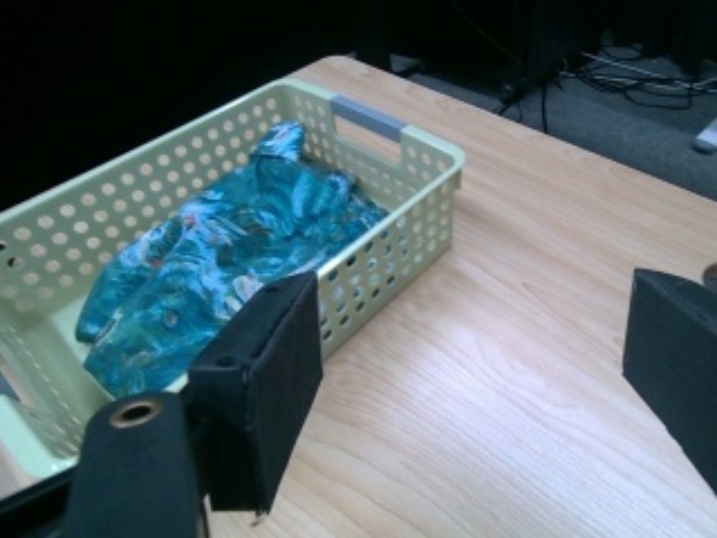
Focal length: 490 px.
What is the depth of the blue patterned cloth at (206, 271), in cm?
37.8
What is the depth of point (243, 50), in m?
1.589
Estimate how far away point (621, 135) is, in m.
1.651
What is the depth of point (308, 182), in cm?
37.9
